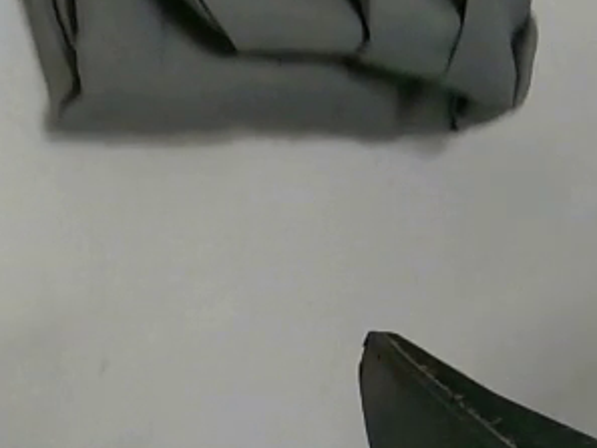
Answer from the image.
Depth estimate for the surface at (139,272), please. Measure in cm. About 31.5 centimetres
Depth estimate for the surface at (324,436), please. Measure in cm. About 37.4 centimetres
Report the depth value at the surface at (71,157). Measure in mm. About 299 millimetres
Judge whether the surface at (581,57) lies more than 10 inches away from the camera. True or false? True
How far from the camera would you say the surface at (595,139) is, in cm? About 55.5 centimetres
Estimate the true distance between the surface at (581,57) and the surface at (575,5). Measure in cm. About 3.4 centimetres
